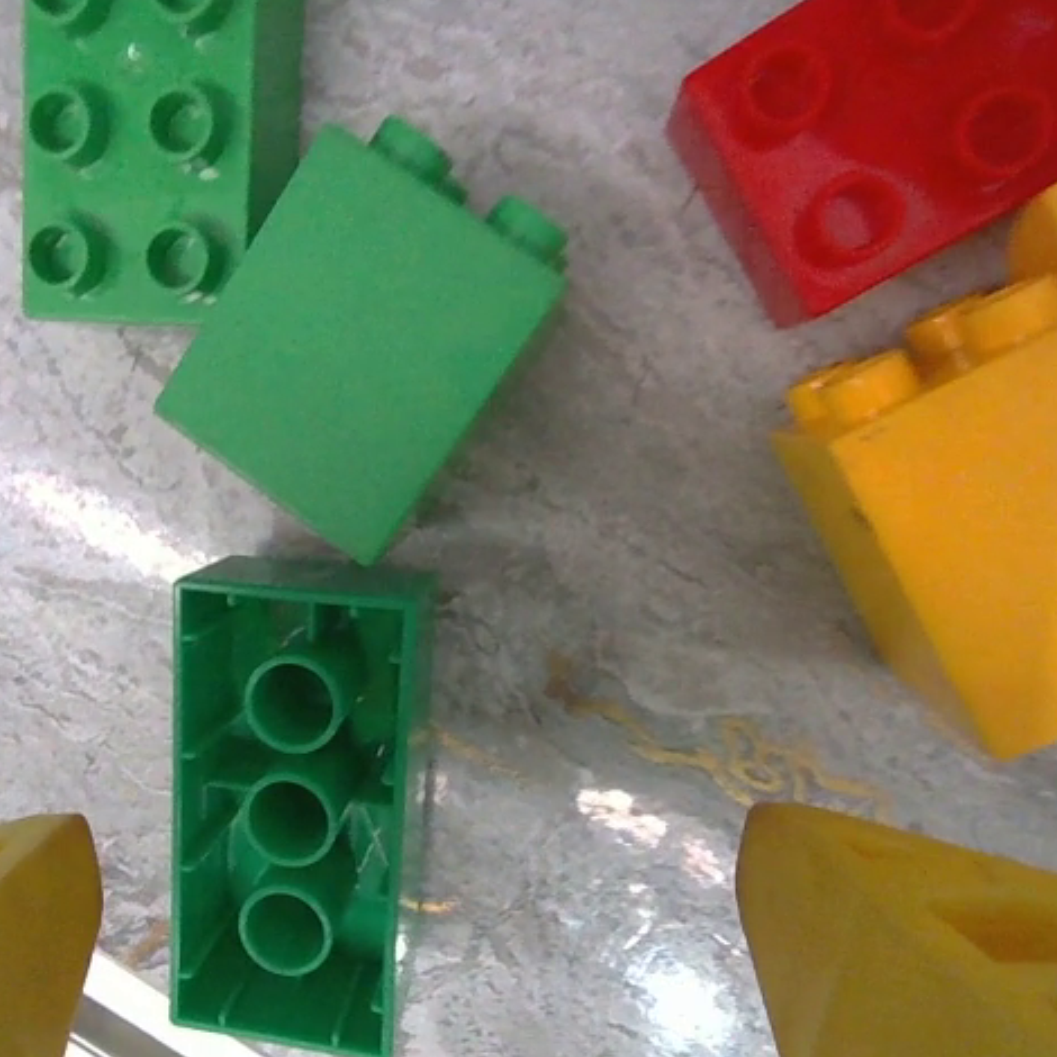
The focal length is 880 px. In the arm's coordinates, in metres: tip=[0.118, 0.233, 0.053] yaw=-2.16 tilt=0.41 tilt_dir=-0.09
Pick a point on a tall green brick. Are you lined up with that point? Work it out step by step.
Tall green brick: pixel (304, 655)
Going straight down, the gripper lands at: (471, 731)
Error right in the image ≈ -0.019 m
Error up in the image ≈ 0.016 m
Image right, in the arm's axes = (cos(yaw), sin(yaw)) = (cos(-2.16), sin(-2.16)) = (-0.556, -0.831)
Image up, in the arm's axes = (-sin(yaw), cos(yaw)) = (0.831, -0.556)
Move = error right × image right + error up × image up = -0.019 × (-0.556, -0.831) + 0.016 × (0.831, -0.556) = (0.024, 0.007) m
Goal = tip + move = (0.118, 0.233) + (0.024, 0.007) = (0.142, 0.240) m
Length of the move = √(0.024² + 0.007²) = 0.025 m
Lined up (within 0.02 m)? 0.025 ≥ 0.02, so no
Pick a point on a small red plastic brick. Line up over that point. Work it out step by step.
Small red plastic brick: pixel (893, 113)
Going straight down, the gripper lands at: (471, 731)
Error right in the image ≈ 0.050 m
Error up in the image ≈ 0.079 m
Image right, in the arm's axes = (cos(yaw), sin(yaw)) = (cos(-2.16), sin(-2.16)) = (-0.556, -0.831)
Image up, in the arm's axes = (-sin(yaw), cos(yaw)) = (0.831, -0.556)
Move = error right × image right + error up × image up = 0.050 × (-0.556, -0.831) + 0.079 × (0.831, -0.556) = (0.038, -0.085) m
Goal = tip + move = (0.118, 0.233) + (0.038, -0.085) = (0.156, 0.148) m
Length of the move = √(0.038² + (-0.085)²) = 0.093 m
Lined up to begin with (within 0.02 m)? 0.093 ≥ 0.02, so no
